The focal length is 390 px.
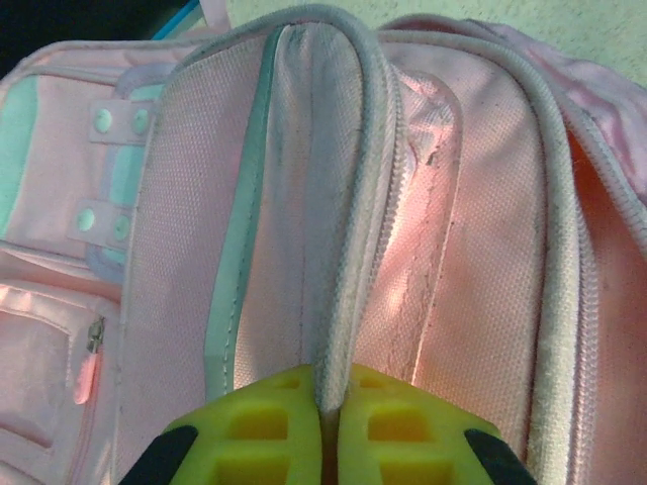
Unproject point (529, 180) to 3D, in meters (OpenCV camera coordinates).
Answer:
(0.050, -0.015, 0.096)

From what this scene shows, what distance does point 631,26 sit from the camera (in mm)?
334

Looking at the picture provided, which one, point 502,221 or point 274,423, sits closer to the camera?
point 274,423

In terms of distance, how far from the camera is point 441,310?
10.1cm

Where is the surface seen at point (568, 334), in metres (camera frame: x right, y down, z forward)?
(0.053, 0.020, 0.084)

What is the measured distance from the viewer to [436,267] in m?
0.101

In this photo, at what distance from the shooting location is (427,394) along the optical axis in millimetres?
74

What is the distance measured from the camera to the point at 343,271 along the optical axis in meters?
0.075

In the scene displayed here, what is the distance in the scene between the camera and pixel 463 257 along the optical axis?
0.100 metres

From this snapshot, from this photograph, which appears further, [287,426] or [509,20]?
[509,20]

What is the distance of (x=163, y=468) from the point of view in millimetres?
53

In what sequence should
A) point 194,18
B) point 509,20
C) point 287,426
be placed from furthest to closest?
point 194,18 → point 509,20 → point 287,426

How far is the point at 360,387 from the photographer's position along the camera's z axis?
78 mm

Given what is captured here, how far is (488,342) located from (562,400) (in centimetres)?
1.8

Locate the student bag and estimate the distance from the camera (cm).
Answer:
(455, 253), 10.1 cm

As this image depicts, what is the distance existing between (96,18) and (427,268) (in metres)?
0.450
